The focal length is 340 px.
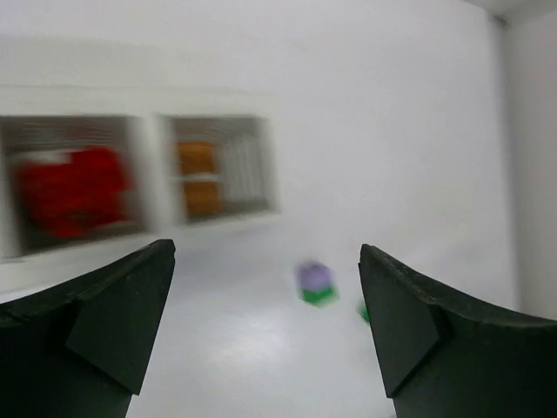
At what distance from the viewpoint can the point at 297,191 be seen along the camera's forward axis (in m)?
0.429

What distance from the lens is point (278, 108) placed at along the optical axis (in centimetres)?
41.6

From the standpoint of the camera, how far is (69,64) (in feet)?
0.981

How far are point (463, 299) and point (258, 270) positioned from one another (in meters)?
0.324

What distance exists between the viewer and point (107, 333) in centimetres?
9.4

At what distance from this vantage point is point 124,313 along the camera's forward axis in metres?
0.105

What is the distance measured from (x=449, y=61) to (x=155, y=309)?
26.60 inches

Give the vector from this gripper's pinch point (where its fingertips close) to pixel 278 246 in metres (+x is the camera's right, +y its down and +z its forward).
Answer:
(0.005, 0.025, 0.264)

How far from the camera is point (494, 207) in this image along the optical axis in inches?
27.33

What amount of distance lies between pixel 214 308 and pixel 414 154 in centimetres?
39.9

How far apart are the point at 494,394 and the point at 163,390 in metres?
0.351

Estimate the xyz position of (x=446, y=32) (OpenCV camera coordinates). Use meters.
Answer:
(0.304, -0.324, 0.610)

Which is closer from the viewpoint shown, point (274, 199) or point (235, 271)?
point (274, 199)

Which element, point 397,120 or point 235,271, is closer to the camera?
point 235,271

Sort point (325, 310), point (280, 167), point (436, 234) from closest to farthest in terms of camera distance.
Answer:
point (280, 167) < point (325, 310) < point (436, 234)

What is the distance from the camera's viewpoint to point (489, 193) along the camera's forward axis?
682 mm

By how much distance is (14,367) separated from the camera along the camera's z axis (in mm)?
62

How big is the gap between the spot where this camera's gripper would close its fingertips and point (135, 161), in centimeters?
12.5

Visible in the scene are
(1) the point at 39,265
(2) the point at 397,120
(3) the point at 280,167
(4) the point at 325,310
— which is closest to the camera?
(1) the point at 39,265

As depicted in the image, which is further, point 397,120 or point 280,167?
point 397,120

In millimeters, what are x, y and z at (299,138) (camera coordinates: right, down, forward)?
(27, -93, 433)

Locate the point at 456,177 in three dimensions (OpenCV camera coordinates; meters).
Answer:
(0.325, -0.064, 0.620)

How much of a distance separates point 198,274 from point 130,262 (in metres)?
0.254

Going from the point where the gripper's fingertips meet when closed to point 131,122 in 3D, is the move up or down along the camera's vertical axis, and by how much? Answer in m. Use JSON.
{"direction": "up", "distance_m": 0.073}

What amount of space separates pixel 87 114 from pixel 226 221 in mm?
106

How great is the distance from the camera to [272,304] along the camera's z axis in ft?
1.342

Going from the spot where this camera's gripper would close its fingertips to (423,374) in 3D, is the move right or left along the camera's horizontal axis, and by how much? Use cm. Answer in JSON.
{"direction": "right", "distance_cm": 4.2}
